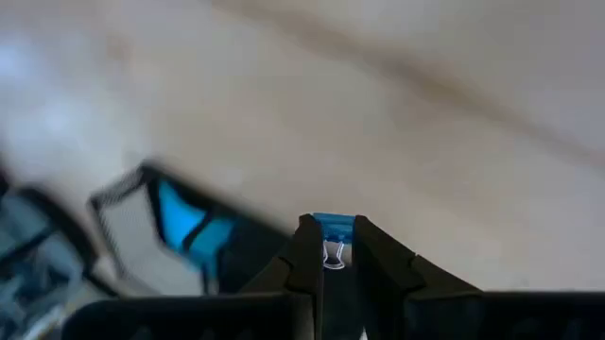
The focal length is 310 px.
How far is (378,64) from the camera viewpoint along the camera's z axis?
12.2 centimetres

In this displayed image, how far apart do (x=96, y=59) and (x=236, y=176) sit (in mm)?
131

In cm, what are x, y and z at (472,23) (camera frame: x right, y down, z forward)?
(5.6, -5.0, 10.1)

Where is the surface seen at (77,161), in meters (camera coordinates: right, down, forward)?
(-0.237, -0.013, 0.317)

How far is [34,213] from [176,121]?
1.180ft

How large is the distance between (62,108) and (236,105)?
21.0 cm

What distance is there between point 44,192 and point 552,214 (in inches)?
21.28

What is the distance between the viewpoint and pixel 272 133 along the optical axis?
0.170m

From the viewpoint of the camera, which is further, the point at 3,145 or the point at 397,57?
the point at 3,145

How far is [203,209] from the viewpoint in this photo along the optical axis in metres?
0.237

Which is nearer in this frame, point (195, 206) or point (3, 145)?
point (195, 206)

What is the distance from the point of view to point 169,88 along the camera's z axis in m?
0.192

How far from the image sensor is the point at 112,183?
0.305 metres

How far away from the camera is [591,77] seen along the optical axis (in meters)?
0.095

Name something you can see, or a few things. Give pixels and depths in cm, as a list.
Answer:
- small blue binder clip (331, 227): 10.1 cm

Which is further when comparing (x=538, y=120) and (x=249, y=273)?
(x=249, y=273)

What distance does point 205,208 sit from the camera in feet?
0.772

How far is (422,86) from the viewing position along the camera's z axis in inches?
4.68
